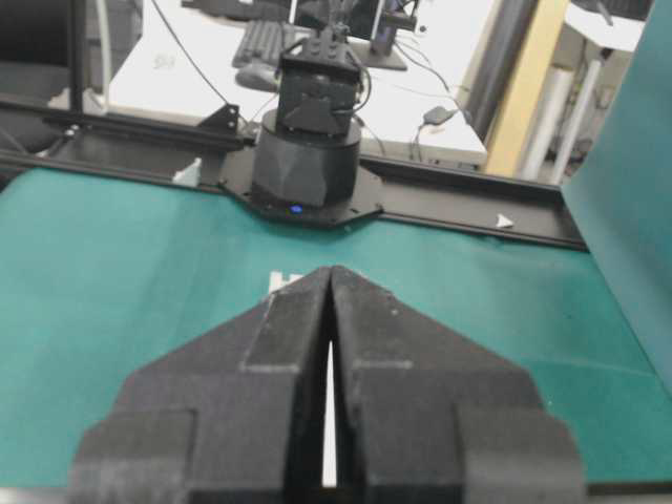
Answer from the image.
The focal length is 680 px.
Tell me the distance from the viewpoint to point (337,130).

roughly 0.74m

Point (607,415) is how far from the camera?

roughly 0.62m

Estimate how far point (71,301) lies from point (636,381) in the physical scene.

roughly 0.55m

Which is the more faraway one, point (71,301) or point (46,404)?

point (71,301)

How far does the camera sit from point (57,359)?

roughly 0.55m

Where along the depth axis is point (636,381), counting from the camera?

roughly 0.68m

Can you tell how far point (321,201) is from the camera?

roughly 0.80m

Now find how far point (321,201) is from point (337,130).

roughly 0.09m

